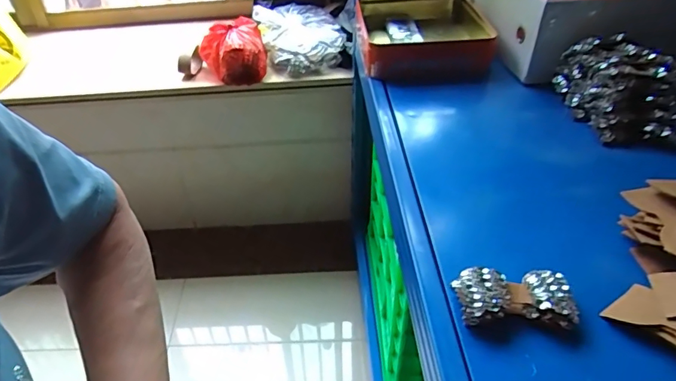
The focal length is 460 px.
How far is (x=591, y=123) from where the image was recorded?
2.054ft

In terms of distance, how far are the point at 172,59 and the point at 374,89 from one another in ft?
3.004

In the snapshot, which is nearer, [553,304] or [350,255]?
[553,304]

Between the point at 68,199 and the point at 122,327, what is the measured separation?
0.303 ft

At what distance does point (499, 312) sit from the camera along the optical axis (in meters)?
0.390

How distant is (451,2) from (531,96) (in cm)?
34.1

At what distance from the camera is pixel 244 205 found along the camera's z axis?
142.7 cm

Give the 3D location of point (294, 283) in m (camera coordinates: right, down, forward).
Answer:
(-0.129, 0.262, 1.310)

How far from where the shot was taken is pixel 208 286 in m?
1.303

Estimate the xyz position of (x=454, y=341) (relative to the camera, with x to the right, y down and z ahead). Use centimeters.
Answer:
(9.3, 12.2, 38.7)

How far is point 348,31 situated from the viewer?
120.7 centimetres

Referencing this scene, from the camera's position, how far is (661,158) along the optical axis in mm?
590

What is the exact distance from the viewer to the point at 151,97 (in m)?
1.149

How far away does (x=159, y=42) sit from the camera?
1459 millimetres

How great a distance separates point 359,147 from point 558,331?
0.911m

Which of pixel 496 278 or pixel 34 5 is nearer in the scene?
pixel 496 278

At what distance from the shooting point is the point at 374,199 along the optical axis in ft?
3.645

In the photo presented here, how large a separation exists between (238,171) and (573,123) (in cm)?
91.2

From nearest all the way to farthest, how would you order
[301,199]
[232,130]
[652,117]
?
[652,117] → [232,130] → [301,199]

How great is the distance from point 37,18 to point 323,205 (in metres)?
1.139

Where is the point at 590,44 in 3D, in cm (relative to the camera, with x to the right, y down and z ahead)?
(33.1, -19.4, 64.9)

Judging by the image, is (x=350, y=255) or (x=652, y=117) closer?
(x=652, y=117)

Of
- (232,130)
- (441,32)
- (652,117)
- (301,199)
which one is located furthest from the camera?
(301,199)
